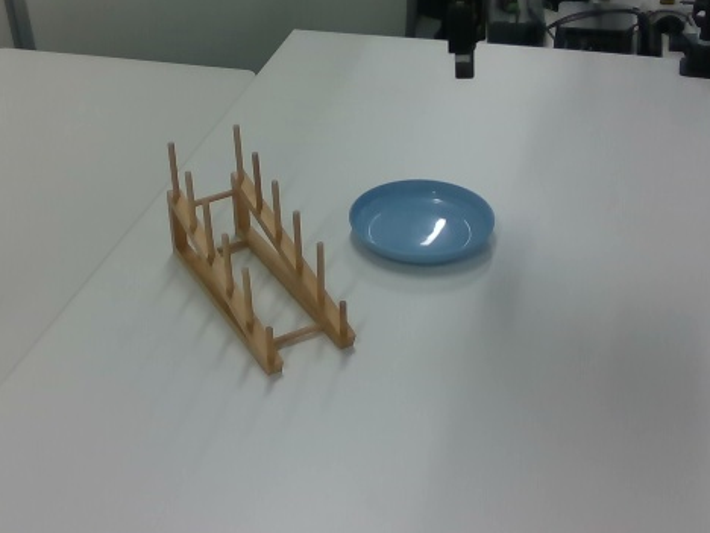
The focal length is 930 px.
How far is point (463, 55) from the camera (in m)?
1.08
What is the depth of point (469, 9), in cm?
103.0
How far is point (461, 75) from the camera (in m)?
1.10
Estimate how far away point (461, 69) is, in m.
1.09
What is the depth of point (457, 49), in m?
1.06
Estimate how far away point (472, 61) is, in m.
1.09
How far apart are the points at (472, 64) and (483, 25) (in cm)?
9.3
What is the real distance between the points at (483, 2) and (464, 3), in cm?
4.7
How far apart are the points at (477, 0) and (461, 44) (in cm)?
5.7
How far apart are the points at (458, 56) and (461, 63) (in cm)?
0.9
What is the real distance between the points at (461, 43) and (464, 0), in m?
0.05
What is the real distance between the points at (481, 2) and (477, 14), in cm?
1.4
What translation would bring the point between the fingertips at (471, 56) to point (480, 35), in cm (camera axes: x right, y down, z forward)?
1.8, -3.3, 2.4
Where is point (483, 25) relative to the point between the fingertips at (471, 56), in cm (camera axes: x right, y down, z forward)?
1.8, -4.3, 1.3
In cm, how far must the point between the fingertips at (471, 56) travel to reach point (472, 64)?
5.3
